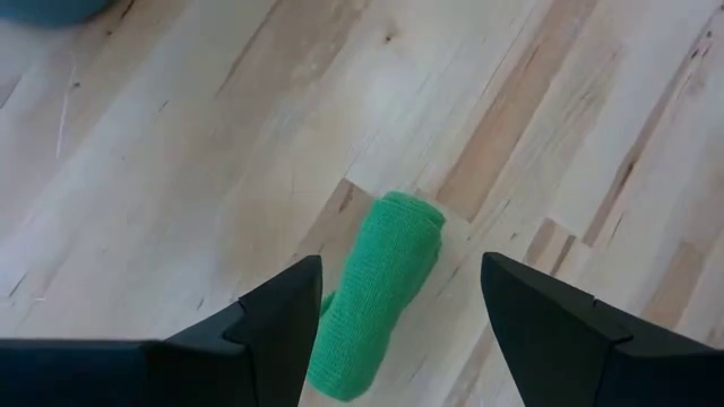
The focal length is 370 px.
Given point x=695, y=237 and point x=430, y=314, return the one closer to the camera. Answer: Point x=430, y=314
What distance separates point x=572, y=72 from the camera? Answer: 25.8cm
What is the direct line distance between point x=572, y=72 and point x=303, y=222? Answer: 21.6cm
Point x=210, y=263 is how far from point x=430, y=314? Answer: 13.9cm
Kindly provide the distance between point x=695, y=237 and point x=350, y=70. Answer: 28.6cm
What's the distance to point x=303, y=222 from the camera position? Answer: 22.3cm
